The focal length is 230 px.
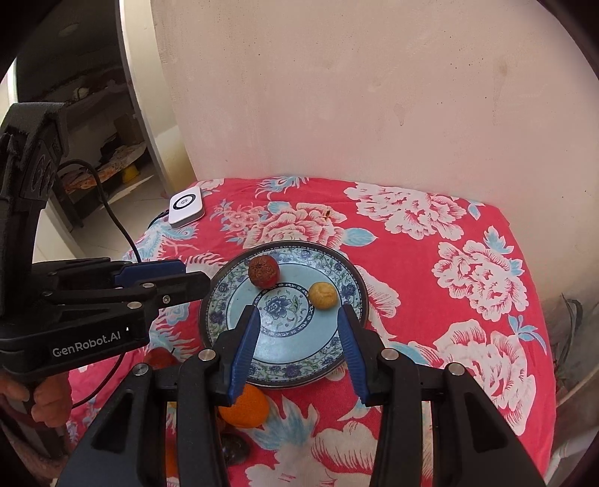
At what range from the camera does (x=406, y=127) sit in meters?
0.252

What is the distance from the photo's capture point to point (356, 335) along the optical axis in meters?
0.090

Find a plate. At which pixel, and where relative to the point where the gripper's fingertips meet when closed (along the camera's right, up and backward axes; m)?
(225,289), offset (-0.075, 0.000, -0.087)

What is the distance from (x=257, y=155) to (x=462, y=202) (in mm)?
334

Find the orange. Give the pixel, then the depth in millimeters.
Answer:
[249, 410], 117 millimeters

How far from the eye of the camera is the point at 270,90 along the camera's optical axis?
265 millimetres

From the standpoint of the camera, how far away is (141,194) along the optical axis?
1.773m

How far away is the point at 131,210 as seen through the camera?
5.273ft

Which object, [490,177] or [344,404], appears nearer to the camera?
[344,404]

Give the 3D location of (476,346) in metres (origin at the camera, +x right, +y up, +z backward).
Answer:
(0.152, -0.081, -0.143)

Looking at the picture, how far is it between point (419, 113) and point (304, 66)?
162 mm

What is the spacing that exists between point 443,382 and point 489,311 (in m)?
0.165

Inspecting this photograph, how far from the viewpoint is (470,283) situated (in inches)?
7.38

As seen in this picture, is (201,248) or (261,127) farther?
(261,127)

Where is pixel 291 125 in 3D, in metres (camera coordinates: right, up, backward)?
(-0.013, 0.184, -0.298)

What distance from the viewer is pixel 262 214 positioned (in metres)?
0.305

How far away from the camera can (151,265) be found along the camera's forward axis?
14.3cm

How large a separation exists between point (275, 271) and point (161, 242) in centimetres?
20.6

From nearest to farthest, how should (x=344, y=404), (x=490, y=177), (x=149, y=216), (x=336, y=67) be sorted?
1. (x=344, y=404)
2. (x=336, y=67)
3. (x=490, y=177)
4. (x=149, y=216)
